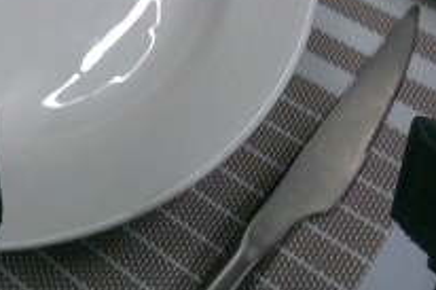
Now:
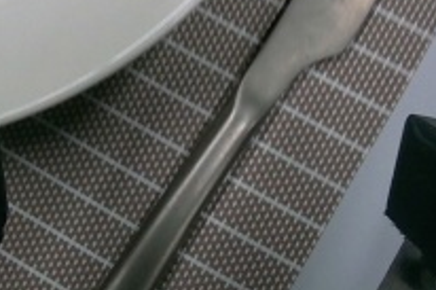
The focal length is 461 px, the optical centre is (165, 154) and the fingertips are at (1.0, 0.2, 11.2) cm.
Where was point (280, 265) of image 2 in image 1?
out of view
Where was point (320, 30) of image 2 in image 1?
[312, 192]
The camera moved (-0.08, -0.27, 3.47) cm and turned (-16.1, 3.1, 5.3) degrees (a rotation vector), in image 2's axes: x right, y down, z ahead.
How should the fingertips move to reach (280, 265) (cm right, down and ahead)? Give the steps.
Same point in image 1: out of view, so can't triangulate
Depth by eye ≈ 13.0 cm
Right of the camera = (x - centre x) · depth / focal length = (280 - 165) · 13.0 / 461 = 3.2 cm
Down from the camera = (y - centre y) · depth / focal length = (265 - 154) · 13.0 / 461 = 3.1 cm
From the fingertips = (right, down, depth) - fingertips = (3.2, 3.1, 13.0) - (1.0, 0.2, 11.2) = (2.2, 2.9, 1.8) cm
Would closing now pinch that exact spot? no
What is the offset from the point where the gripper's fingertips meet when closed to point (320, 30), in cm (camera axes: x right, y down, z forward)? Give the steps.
Same point in image 1: (312, 192)
Lens distortion: small
Without the rotation = (312, 192) rotated by (16.1, -3.1, -5.3) degrees = (284, 49)
Shift in x = 284 - 320 = -36 px
Pixels from centre = 284 - 165 = 119 px
Depth = (focal length · move right - pixels from centre · move ahead) / shift = (461 · (-0.08) - 119 · 3.47) / (-36) = (-36.88 - 412.93) / (-36) = -449.81 / (-36) = 12.5 cm
Right of the camera = (x - centre x) · depth / focal length = (320 - 165) · 12.5 / 461 = 4.2 cm
Down from the camera = (y - centre y) · depth / focal length = (30 - 154) · 12.5 / 461 = -3.4 cm
From the fingertips = (right, down, depth) - fingertips = (4.2, -3.4, 12.5) - (1.0, 0.2, 11.2) = (3.2, -3.6, 1.3) cm
Would closing now pinch that exact spot? no
